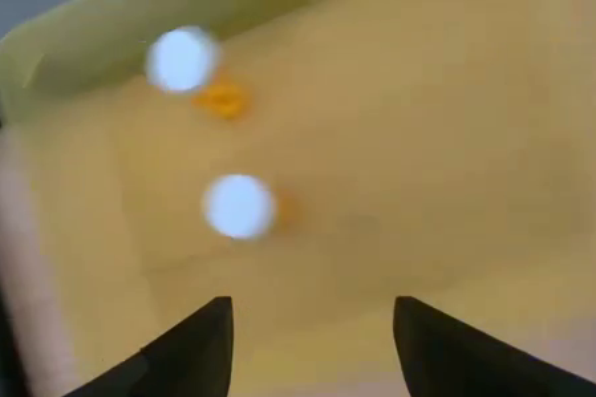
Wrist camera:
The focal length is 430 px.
by how far is the round white cap near (239, 205) above or below the gripper axis in the wrist cam image 0.01 m up in the tool frame.
In this picture, the round white cap near (239, 205) is left of the gripper or right? Left!
The round white cap near (239, 205) — depth? Around 0.18 m.
